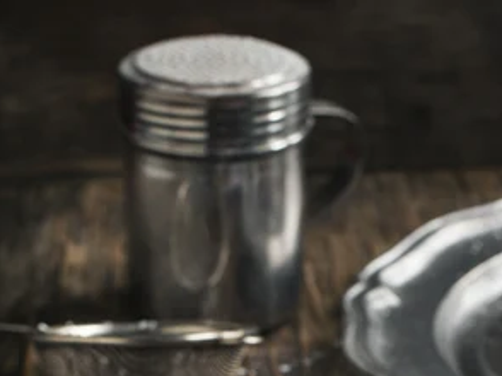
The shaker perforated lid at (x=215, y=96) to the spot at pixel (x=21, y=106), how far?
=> 34.1 centimeters.
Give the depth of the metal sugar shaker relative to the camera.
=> 79.4 centimeters.
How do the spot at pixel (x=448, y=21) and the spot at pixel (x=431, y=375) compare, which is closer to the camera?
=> The spot at pixel (x=431, y=375).
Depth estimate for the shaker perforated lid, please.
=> 77.5 centimeters.
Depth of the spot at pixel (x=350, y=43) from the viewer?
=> 109.6 centimeters.
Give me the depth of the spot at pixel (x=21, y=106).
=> 109.0 centimeters.
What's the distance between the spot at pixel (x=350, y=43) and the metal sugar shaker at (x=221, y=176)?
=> 32.7 centimeters.
